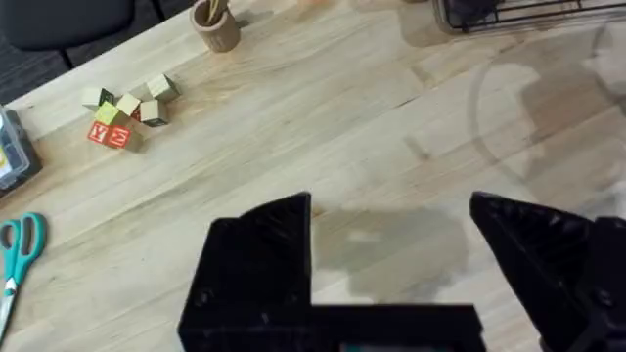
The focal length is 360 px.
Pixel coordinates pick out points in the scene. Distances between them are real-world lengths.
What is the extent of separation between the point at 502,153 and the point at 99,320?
617mm

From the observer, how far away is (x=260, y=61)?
559mm

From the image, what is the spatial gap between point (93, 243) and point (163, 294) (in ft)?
0.456

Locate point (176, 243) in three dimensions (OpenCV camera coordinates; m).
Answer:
(-0.195, 0.094, 0.521)

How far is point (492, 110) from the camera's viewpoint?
49.9cm

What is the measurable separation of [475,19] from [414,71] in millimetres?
112

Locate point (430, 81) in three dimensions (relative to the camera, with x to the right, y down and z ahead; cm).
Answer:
(17.5, -14.3, 51.8)

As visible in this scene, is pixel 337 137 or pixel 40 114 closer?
pixel 337 137

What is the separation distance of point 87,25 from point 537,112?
1.262 metres

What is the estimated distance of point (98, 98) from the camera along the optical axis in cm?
55.0

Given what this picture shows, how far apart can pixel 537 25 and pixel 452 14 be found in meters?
0.122

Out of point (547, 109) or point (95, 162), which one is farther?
point (95, 162)

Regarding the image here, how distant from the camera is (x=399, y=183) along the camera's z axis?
497mm

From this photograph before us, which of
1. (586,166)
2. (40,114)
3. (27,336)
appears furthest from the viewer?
(40,114)

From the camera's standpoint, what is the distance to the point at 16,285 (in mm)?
534

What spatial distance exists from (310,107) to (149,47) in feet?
0.966

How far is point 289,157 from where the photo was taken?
52.3cm

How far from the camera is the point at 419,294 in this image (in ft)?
1.533

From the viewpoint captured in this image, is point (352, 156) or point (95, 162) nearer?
point (352, 156)

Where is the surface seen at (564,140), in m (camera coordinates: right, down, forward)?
(0.343, -0.053, 0.480)

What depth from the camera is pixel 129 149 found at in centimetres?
54.2

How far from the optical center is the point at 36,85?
1.635 metres

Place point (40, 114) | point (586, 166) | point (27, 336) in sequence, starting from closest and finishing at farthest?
1. point (586, 166)
2. point (27, 336)
3. point (40, 114)
